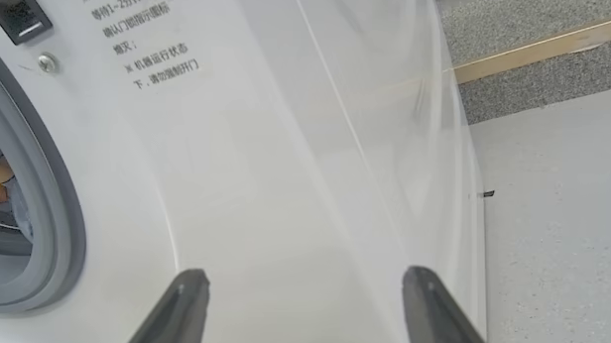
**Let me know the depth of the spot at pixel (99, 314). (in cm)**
35.8cm

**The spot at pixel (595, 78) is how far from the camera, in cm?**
80.4cm

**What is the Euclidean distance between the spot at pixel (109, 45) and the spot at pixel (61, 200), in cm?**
13.2cm

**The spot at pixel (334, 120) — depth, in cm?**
22.3cm

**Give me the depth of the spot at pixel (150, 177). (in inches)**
8.8in

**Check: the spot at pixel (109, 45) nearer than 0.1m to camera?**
No

